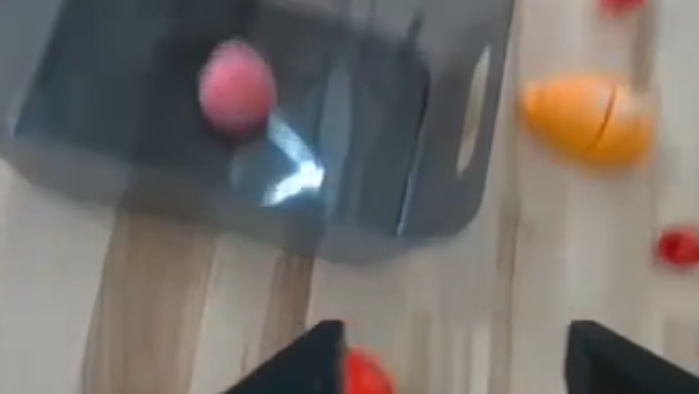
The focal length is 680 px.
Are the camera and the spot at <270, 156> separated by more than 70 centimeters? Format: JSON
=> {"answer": false}
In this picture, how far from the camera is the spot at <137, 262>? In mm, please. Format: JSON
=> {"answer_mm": 299}
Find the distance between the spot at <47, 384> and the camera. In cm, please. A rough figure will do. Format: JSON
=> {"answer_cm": 28}
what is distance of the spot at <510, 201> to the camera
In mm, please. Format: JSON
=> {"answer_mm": 344}
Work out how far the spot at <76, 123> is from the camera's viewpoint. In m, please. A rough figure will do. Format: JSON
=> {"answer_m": 0.31}
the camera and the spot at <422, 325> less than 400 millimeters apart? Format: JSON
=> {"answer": true}
